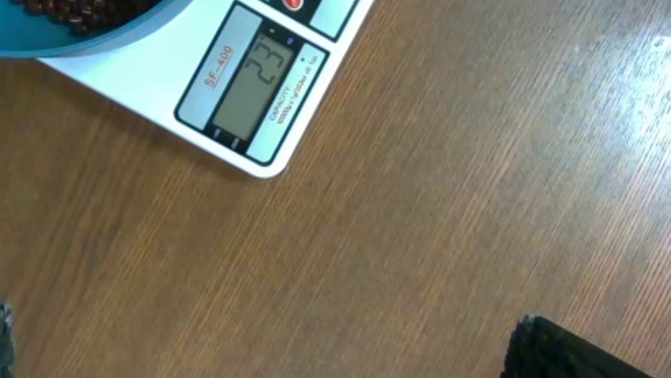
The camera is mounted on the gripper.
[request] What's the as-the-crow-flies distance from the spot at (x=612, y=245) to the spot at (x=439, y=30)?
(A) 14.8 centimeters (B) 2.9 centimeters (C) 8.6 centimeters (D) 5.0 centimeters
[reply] A
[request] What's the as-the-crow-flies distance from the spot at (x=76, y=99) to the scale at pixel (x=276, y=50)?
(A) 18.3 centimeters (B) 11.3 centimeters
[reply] B
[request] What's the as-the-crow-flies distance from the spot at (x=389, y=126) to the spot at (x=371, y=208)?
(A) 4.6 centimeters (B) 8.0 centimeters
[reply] A
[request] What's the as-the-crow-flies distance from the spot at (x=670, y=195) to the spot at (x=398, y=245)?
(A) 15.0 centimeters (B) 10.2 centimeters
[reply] A
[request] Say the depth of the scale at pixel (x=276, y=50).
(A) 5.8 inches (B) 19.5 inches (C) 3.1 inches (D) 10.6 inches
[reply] D
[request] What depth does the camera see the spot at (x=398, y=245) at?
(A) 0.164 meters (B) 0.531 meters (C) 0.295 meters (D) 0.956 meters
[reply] C
